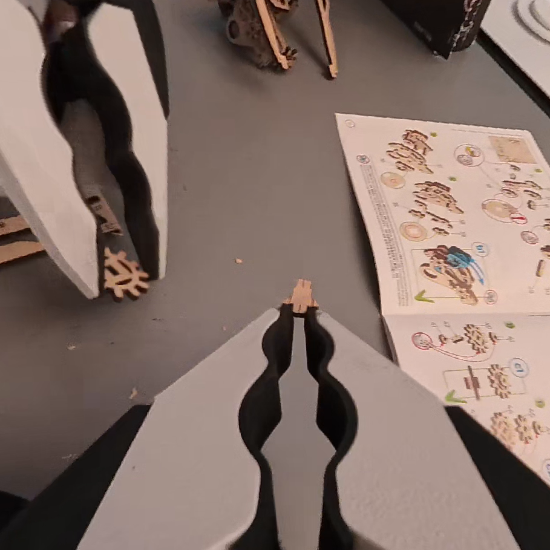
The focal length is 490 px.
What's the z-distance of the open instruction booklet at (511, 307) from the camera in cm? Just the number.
24.8
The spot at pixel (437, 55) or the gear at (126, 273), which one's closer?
gear at (126, 273)
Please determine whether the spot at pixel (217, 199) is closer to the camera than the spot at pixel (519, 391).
No
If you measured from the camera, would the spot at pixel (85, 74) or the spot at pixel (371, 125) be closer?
spot at pixel (85, 74)
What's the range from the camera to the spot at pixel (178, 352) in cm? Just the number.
21.0
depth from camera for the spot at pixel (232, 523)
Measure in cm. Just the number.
6.8
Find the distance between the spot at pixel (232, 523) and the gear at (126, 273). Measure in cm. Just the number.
14.9
